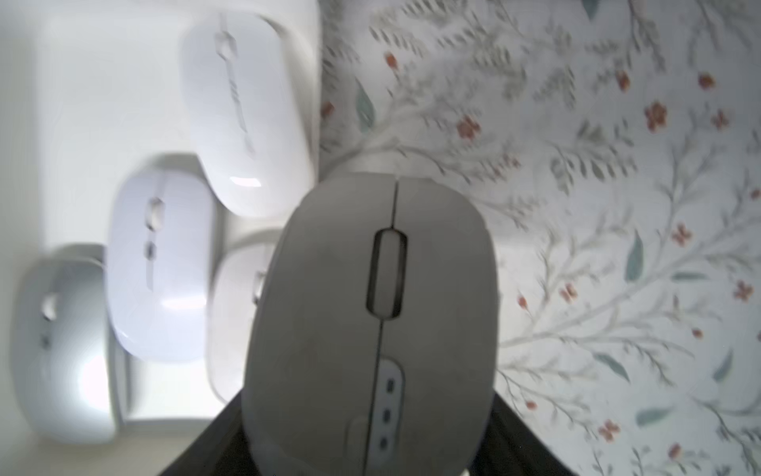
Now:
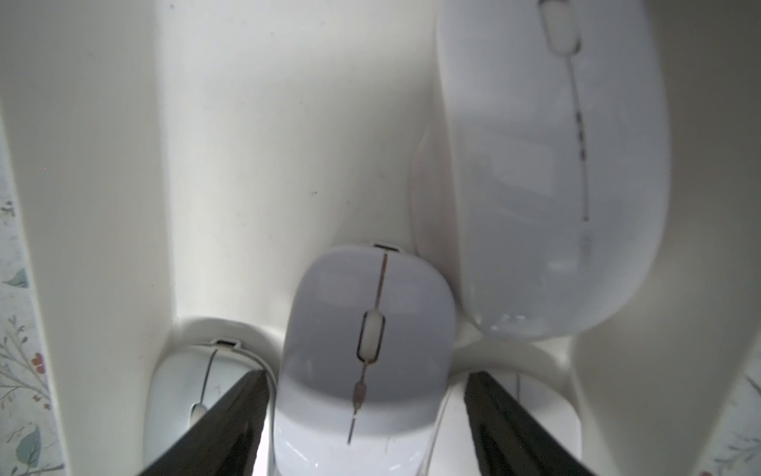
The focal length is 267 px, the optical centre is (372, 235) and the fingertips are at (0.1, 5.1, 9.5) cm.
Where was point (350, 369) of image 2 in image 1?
[143, 233]
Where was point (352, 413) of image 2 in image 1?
[147, 259]
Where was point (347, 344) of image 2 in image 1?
[140, 217]
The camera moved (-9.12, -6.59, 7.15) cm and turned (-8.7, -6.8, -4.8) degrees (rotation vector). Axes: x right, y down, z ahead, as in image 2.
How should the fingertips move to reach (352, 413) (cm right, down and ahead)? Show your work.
Same point in image 1: (147, 259)
Lens distortion: small
Without the rotation = (147, 259) rotated by (8.7, 6.8, 4.8) degrees = (196, 202)
Shift in y = 202 - 413 = -211 px
Pixels from centre = 202 - 235 = -33 px
Depth = (focal length · move down - pixels from centre · move ahead) / shift = (267 · (-6.59) - (-33) · 7.15) / (-211) = (-1759.53 - (-235.95)) / (-211) = -1523.58 / (-211) = 7.2 cm
Right of the camera ≈ -0.5 cm
Down from the camera ≈ 4.5 cm
From the fingertips = (right, down, depth) - fingertips = (-0.5, 4.5, 7.2) - (0.1, 5.1, 9.5) = (-0.6, -0.6, -2.3) cm
Between the fingers? maybe
